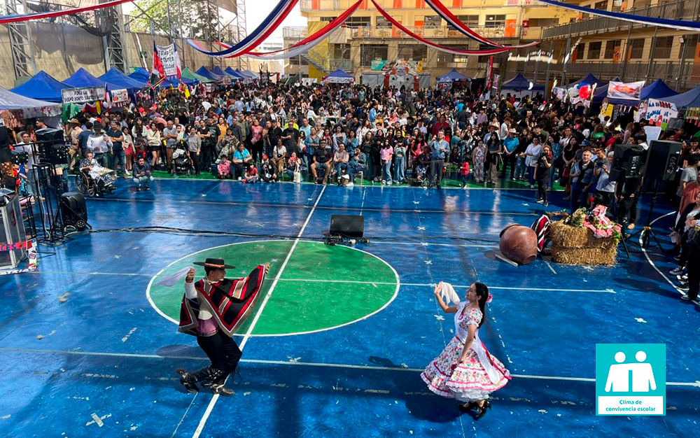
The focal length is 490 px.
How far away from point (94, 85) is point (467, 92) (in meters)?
27.4

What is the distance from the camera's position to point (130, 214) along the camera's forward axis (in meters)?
13.8

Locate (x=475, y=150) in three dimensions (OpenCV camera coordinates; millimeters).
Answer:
(4590, -2519, 17734)

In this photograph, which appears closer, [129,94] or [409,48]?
[129,94]

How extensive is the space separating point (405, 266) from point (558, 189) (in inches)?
359

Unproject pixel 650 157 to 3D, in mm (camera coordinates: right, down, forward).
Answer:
(6865, -1399, 11086)

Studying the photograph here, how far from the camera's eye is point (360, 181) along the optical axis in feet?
58.7

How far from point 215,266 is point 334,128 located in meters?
14.1

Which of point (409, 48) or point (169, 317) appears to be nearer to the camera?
point (169, 317)

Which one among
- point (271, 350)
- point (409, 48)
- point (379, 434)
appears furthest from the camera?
point (409, 48)

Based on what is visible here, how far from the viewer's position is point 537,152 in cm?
1590

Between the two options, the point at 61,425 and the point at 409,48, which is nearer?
the point at 61,425

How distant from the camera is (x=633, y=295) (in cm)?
927

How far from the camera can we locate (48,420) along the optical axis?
227 inches

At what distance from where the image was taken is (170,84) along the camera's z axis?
100ft

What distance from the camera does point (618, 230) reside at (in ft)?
34.3

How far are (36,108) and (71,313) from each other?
14.3 m

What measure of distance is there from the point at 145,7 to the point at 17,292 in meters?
73.4

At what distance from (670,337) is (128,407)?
8.08m

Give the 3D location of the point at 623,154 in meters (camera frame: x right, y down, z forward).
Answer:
(6.27, -1.48, 11.13)

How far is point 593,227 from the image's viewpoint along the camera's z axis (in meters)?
10.5

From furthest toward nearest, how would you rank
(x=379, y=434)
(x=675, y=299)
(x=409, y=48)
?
(x=409, y=48), (x=675, y=299), (x=379, y=434)

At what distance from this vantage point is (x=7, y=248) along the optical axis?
9875 mm
